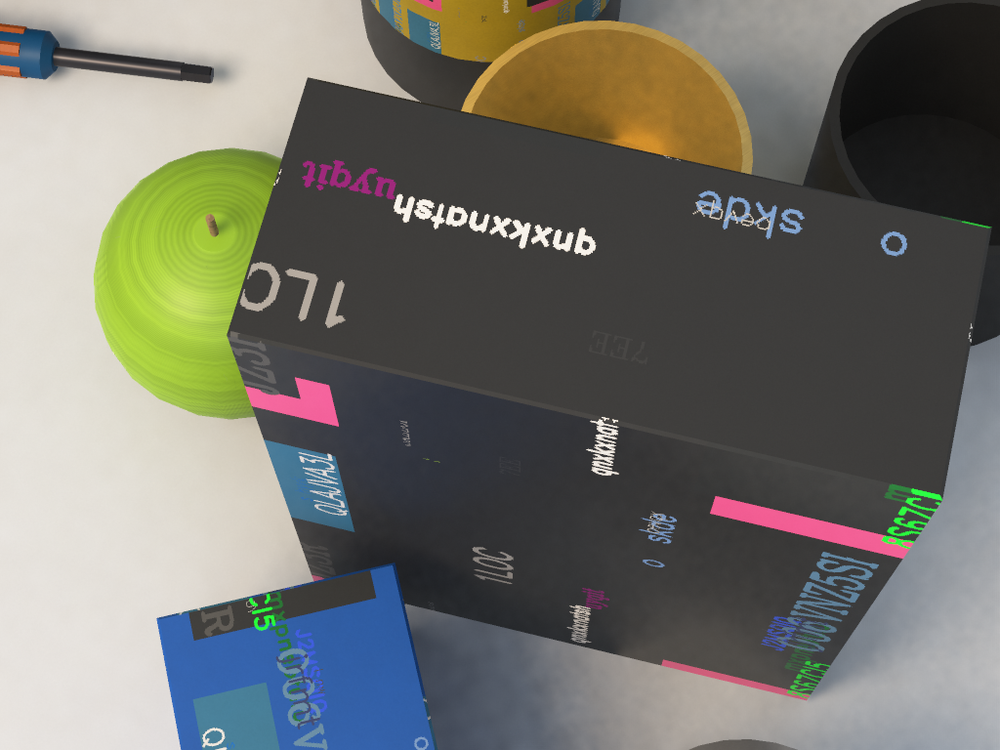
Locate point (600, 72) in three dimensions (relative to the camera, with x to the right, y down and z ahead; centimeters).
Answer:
(3.1, -9.4, 64.4)

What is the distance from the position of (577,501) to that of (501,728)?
153 mm

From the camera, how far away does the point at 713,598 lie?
21.32 inches

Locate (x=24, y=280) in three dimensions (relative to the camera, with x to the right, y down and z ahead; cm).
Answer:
(-15.5, -3.1, 67.3)

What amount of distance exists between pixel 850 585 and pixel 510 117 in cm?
21.5

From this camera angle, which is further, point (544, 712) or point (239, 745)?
point (544, 712)

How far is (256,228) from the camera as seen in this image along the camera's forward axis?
59.7cm

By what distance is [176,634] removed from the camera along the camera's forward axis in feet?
1.811

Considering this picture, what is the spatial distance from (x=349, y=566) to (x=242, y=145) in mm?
162

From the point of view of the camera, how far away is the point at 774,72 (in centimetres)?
69.8

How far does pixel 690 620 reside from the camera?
1.866 feet

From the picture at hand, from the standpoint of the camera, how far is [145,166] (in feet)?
2.255

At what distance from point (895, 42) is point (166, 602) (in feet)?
0.924

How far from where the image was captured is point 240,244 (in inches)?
23.42

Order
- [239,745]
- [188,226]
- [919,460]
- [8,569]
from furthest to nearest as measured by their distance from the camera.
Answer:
[8,569], [188,226], [239,745], [919,460]

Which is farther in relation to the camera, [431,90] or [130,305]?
[431,90]

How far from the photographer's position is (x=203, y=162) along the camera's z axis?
24.07 inches
